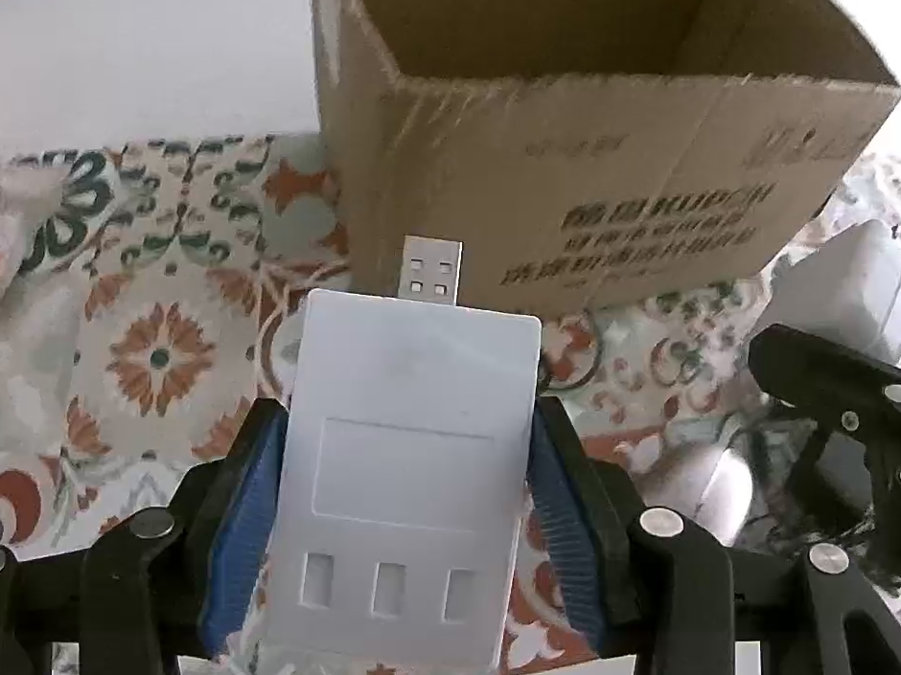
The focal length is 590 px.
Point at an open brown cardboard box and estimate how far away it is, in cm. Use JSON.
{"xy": [566, 150], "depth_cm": 16.4}
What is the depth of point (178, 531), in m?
0.073
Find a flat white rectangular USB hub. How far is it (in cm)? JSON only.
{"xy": [407, 476], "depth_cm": 10.7}
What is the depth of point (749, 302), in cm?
29.2
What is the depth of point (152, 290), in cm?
27.5
